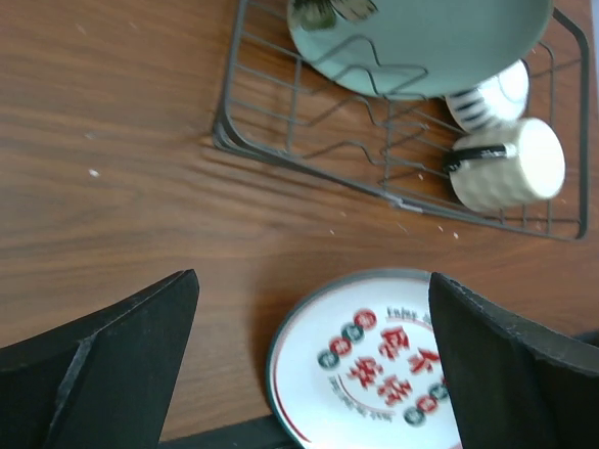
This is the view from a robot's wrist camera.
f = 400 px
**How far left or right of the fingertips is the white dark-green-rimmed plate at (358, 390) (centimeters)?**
Right 3.0 centimeters

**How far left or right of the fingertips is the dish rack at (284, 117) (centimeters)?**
Left 3.5 centimeters

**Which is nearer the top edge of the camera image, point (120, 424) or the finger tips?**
The finger tips

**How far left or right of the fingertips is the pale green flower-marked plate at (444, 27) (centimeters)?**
Right 9.7 centimeters

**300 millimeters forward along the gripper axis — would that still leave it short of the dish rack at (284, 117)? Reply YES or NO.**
NO

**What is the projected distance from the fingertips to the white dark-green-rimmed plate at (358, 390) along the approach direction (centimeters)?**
Around 3.5 centimeters

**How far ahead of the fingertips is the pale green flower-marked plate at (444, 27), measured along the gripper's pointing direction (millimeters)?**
Around 237 millimeters

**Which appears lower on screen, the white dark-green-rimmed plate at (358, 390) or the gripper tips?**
The white dark-green-rimmed plate at (358, 390)

